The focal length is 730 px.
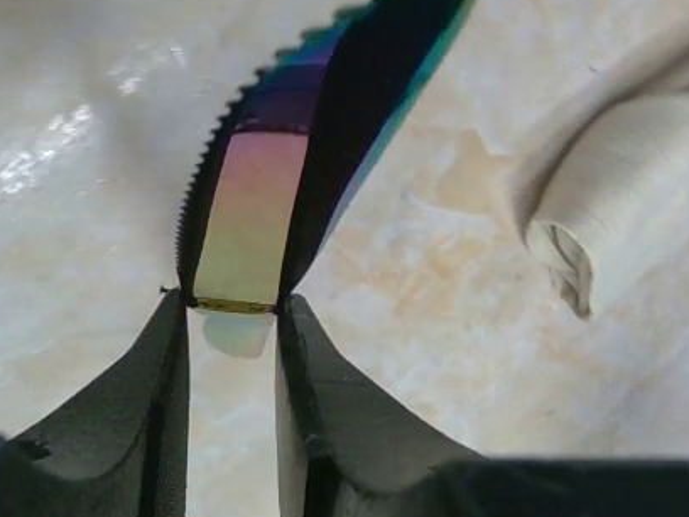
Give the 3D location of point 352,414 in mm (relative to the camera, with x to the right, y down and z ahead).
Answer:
(1, 18, 89)

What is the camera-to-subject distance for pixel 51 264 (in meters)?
0.198

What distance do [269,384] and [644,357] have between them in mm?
242

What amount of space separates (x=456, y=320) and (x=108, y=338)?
0.150 metres

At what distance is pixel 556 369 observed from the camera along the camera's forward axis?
38.5 centimetres

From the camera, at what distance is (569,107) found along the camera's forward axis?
0.899 feet

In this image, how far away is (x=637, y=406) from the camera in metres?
0.462

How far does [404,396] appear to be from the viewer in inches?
12.96

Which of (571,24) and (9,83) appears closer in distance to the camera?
(9,83)

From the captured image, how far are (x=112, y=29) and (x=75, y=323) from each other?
92mm

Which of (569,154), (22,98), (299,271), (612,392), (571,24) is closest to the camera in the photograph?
(299,271)

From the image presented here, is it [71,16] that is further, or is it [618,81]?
[618,81]

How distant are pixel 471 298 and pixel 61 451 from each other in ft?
0.837

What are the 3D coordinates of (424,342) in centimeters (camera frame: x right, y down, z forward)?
(3.2, 3.4, 31.4)

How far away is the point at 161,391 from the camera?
0.096 metres

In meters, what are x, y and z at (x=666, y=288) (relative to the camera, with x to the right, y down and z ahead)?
(0.159, 0.014, 0.392)

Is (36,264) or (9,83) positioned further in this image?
(36,264)

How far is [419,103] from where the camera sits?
0.235 metres

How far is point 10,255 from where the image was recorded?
0.623 ft

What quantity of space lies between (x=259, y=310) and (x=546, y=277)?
0.209 m

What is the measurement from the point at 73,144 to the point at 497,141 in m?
0.149

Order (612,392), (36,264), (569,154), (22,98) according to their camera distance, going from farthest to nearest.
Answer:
(612,392)
(569,154)
(36,264)
(22,98)

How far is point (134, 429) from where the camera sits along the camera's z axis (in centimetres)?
8.0
